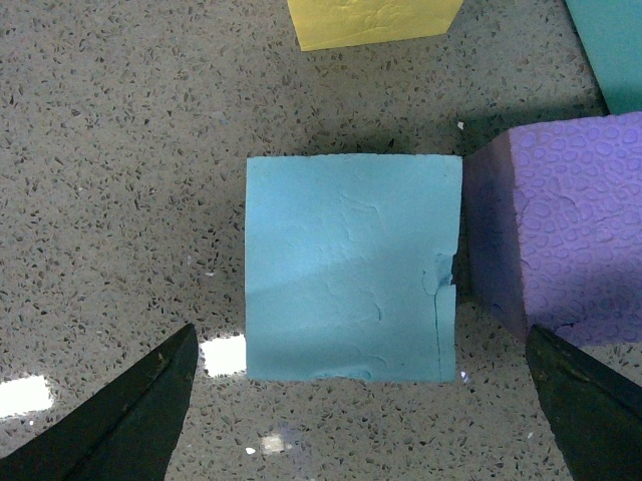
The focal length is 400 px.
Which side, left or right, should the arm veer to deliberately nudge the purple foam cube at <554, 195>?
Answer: right
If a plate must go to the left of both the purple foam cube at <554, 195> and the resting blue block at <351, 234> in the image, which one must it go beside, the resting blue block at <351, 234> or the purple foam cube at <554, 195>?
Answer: the resting blue block
